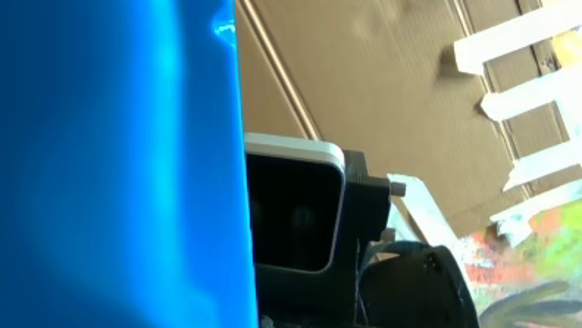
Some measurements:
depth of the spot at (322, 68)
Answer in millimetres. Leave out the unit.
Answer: 819
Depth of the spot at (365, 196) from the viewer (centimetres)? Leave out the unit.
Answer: 15.6
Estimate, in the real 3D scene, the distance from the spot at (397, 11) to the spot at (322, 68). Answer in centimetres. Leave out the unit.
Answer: 14.9
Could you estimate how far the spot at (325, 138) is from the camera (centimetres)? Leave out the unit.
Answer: 85.5
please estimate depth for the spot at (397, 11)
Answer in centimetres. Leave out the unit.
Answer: 79.6
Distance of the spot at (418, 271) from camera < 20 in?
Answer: Yes
